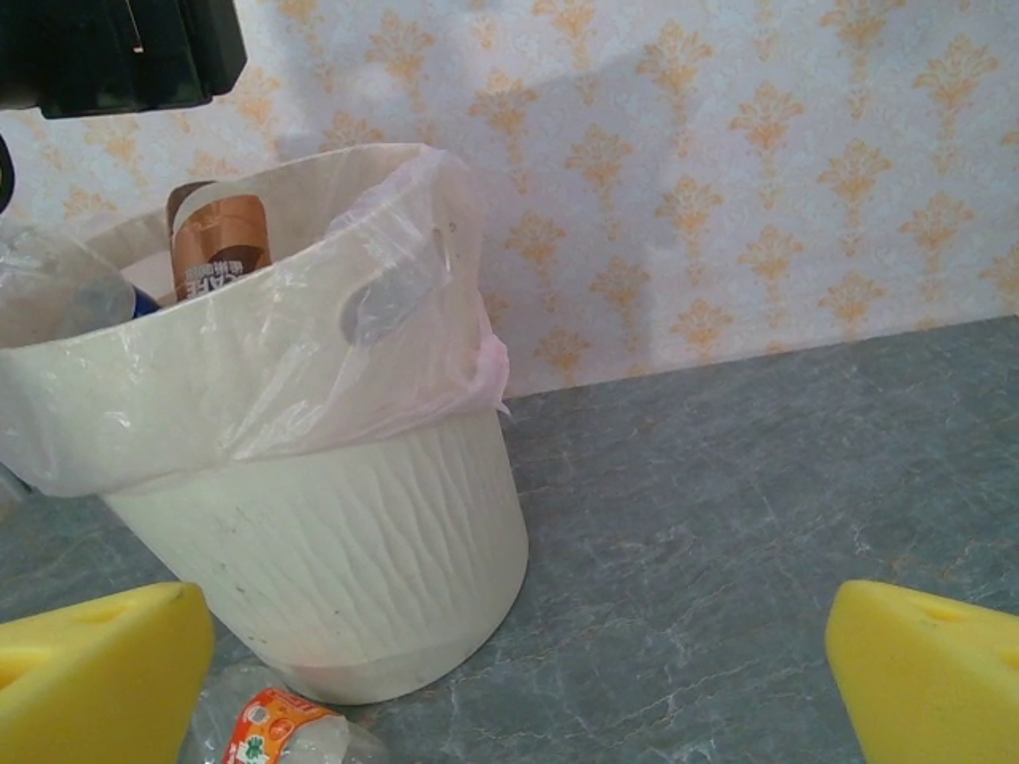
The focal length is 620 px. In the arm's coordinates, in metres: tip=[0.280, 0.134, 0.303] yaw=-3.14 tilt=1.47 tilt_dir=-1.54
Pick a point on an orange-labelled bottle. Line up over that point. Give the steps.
Orange-labelled bottle: pixel (271, 731)
Spot straight below the gripper: below the picture
Offset right in the picture ~ -0.204 m
Offset up in the picture ~ 0.128 m
Picture right, in the arm's axes = (cos(yaw), sin(yaw)) = (cos(-3.14), sin(-3.14)) = (-1.000, -0.002)
Picture up, in the arm's axes = (-sin(yaw), cos(yaw)) = (0.002, -1.000)
Move = offset right * picture right + offset up * picture up = -0.204 * (-1.000, -0.002) + 0.128 * (0.002, -1.000) = (0.204, -0.128) m
New position = tip + move = (0.280, 0.134) + (0.204, -0.128) = (0.484, 0.006) m
Distance to move = sqrt(0.204**2 + (-0.128)**2) = 0.241 m
Lined up to begin with (within 0.02 m)? 0.241 >= 0.02, so no
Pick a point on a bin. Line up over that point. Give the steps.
Bin: pixel (319, 524)
Spot straight below the gripper: below the picture
Offset right in the picture ~ -0.132 m
Offset up in the picture ~ 0.161 m
Picture right, in the arm's axes = (cos(yaw), sin(yaw)) = (cos(-3.14), sin(-3.14)) = (-1.000, -0.002)
Picture up, in the arm's axes = (-sin(yaw), cos(yaw)) = (0.002, -1.000)
Move = offset right * picture right + offset up * picture up = -0.132 * (-1.000, -0.002) + 0.161 * (0.002, -1.000) = (0.132, -0.161) m
New position = tip + move = (0.280, 0.134) + (0.132, -0.161) = (0.412, -0.027) m
Distance to move = sqrt(0.132**2 + (-0.161)**2) = 0.208 m
Lined up to begin with (within 0.02 m)? 0.208 >= 0.02, so no
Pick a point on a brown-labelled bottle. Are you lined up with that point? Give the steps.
Brown-labelled bottle: pixel (214, 239)
Spot straight below the gripper: below the picture
Offset right in the picture ~ -0.183 m
Offset up in the picture ~ 0.289 m
Picture right, in the arm's axes = (cos(yaw), sin(yaw)) = (cos(-3.14), sin(-3.14)) = (-1.000, -0.002)
Picture up, in the arm's axes = (-sin(yaw), cos(yaw)) = (0.002, -1.000)
Move = offset right * picture right + offset up * picture up = -0.183 * (-1.000, -0.002) + 0.289 * (0.002, -1.000) = (0.184, -0.289) m
New position = tip + move = (0.280, 0.134) + (0.184, -0.289) = (0.464, -0.155) m
Distance to move = sqrt(0.184**2 + (-0.289)**2) = 0.343 m
Lined up (within 0.02 m)? 0.343 >= 0.02, so no
